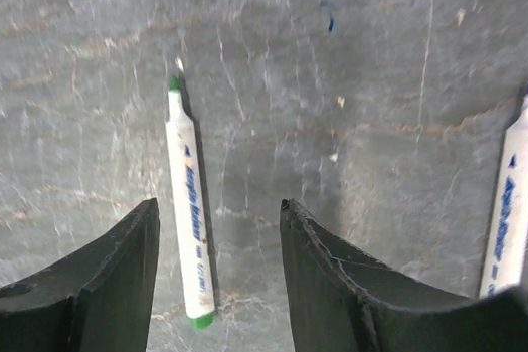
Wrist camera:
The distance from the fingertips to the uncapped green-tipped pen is four centimetres.
